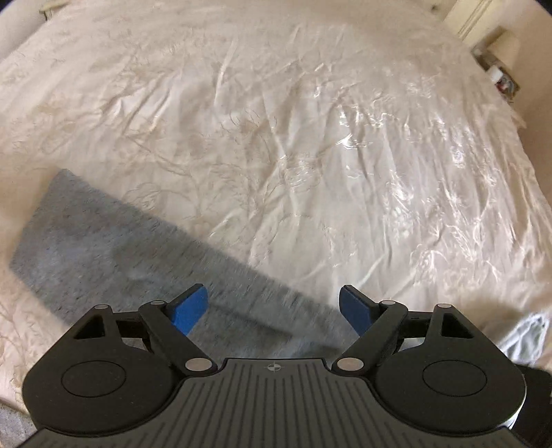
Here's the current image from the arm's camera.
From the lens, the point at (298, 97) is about 12 inches away.
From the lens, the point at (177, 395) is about 2 inches away.
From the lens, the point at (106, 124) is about 9 inches away.
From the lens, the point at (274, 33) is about 14 inches away.
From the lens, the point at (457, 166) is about 14 inches away.
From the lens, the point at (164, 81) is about 11 inches away.
